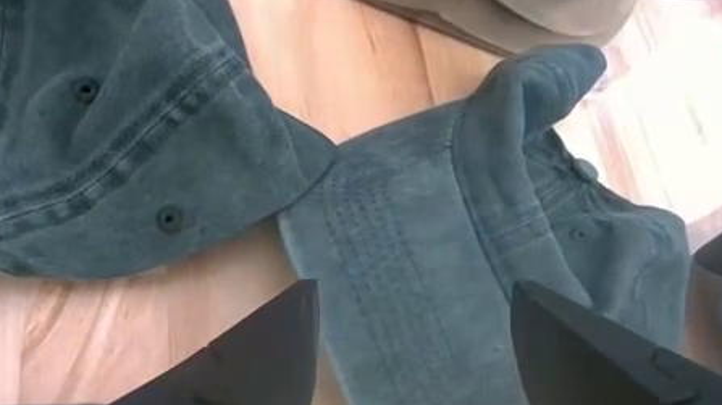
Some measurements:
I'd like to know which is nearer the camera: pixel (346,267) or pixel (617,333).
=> Pixel (617,333)
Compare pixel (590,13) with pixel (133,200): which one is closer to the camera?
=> Pixel (133,200)
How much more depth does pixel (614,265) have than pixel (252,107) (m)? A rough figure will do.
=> About 0.05 metres
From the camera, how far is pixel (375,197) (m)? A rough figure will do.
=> About 0.21 metres
